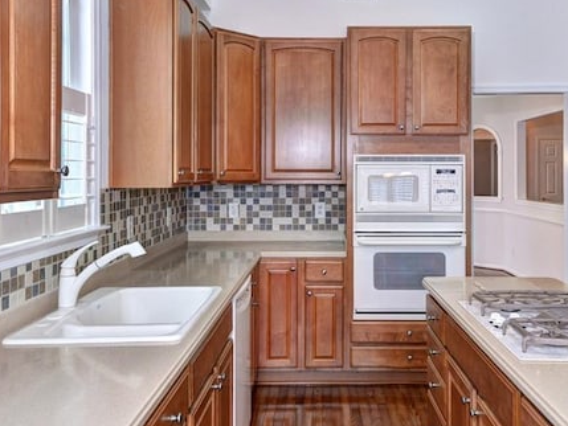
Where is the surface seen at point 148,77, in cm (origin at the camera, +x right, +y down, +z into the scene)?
(-62, -63, 228)

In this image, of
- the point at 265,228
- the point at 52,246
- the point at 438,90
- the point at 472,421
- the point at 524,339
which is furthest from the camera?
the point at 265,228

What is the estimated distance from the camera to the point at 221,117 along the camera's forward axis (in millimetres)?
3220

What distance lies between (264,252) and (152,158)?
1197 mm

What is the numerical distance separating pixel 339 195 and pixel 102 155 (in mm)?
1893

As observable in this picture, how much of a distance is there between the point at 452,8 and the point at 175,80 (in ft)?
7.54

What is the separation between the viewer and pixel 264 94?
339cm

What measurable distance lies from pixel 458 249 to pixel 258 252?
1326 millimetres

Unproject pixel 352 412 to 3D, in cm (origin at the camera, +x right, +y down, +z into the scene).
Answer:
(42, 119, 293)

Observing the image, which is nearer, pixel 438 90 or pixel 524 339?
pixel 524 339

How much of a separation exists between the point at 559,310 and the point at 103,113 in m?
2.09

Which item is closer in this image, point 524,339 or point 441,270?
point 524,339

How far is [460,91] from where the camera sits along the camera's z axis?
3.06 metres

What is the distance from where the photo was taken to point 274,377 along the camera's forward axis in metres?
3.33

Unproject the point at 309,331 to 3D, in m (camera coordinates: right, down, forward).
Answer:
(0.18, 0.79, 3.27)

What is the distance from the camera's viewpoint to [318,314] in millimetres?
3261

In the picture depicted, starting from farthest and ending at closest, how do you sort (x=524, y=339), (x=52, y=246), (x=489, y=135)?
(x=489, y=135)
(x=52, y=246)
(x=524, y=339)

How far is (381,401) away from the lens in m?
3.04

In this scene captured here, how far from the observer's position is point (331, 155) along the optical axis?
3.37 m

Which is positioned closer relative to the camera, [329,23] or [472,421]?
[472,421]

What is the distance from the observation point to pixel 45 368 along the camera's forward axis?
4.35ft

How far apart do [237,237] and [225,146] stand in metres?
0.84

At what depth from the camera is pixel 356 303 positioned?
126 inches
